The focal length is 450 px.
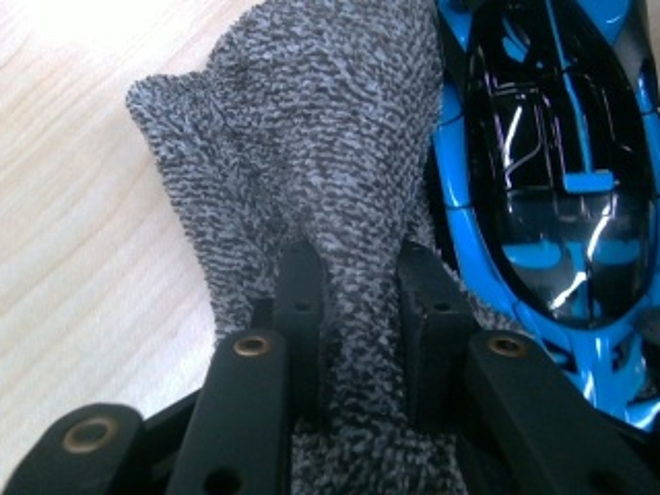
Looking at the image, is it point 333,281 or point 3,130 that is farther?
point 3,130

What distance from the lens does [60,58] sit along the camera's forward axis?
0.149 metres

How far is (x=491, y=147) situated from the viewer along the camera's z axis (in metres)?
0.116

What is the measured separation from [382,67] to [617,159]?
0.070 metres

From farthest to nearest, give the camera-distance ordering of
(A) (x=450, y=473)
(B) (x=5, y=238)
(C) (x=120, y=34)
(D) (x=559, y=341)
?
(C) (x=120, y=34), (B) (x=5, y=238), (D) (x=559, y=341), (A) (x=450, y=473)

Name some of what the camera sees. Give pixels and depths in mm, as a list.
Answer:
- grey cloth (328, 133): 81 mm

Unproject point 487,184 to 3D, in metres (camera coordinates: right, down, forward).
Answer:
(0.040, -0.016, 0.115)

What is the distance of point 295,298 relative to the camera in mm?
71

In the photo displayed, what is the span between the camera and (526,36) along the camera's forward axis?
0.396 feet

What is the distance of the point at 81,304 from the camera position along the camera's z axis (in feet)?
0.418

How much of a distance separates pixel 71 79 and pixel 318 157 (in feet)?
0.379

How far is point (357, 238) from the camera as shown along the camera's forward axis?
0.077 meters

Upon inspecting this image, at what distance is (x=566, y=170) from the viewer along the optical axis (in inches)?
4.45

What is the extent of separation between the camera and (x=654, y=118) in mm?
120

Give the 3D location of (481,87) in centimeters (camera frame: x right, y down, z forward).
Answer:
(4.0, -4.2, 11.9)

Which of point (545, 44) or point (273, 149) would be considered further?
point (545, 44)
